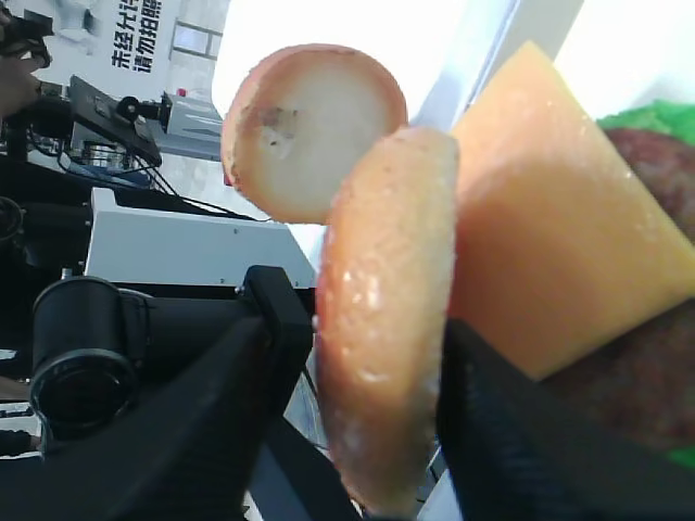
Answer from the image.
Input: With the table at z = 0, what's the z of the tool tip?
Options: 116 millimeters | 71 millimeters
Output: 116 millimeters
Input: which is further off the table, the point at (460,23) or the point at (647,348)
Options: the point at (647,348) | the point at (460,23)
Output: the point at (647,348)
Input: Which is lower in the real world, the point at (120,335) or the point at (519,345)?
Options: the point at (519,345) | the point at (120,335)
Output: the point at (519,345)
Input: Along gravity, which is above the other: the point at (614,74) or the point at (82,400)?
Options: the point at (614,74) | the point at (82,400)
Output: the point at (82,400)
